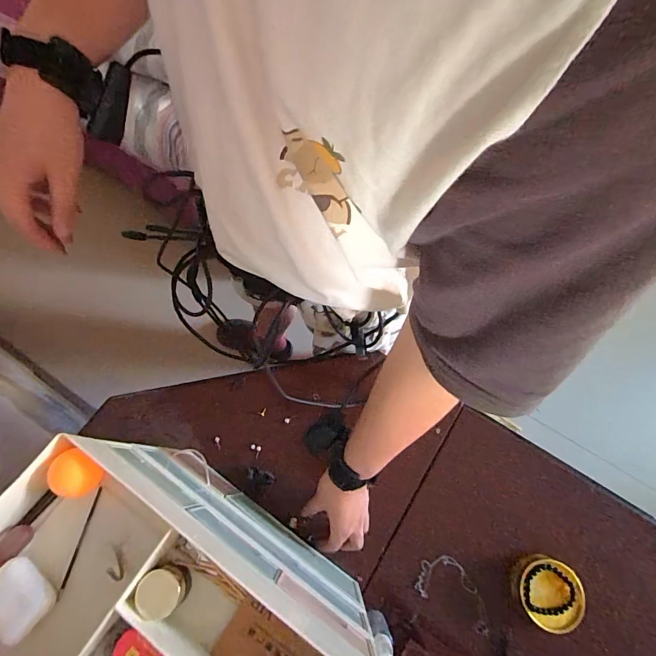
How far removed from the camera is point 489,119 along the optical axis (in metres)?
0.13

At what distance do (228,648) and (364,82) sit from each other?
40.6 centimetres

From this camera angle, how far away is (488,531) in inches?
22.66

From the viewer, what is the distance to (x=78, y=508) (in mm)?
329

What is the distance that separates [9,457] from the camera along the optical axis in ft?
3.34

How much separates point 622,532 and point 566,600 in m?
0.14

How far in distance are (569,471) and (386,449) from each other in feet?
1.28

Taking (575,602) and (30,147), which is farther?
(575,602)

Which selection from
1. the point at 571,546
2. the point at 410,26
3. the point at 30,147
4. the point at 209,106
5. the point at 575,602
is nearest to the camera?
the point at 410,26

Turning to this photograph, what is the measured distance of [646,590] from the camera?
523mm

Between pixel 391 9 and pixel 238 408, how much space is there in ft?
1.88

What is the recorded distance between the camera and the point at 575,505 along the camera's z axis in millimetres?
585

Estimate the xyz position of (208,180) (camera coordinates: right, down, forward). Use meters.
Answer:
(-0.110, -0.136, 0.354)

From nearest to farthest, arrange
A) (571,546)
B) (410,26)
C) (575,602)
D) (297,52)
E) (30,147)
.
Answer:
(410,26) → (297,52) → (30,147) → (575,602) → (571,546)

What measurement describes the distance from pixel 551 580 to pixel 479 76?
0.61 metres

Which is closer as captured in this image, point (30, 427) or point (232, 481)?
point (232, 481)

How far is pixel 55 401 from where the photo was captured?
1.20 metres

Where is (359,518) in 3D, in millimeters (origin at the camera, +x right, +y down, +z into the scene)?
(41, 248, 499)

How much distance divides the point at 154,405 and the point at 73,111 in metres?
0.43

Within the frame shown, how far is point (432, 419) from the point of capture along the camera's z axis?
1.218ft

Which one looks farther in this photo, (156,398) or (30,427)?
(30,427)

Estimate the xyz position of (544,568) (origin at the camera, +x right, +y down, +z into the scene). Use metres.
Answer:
(0.291, 0.323, 0.516)

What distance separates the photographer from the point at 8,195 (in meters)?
0.33
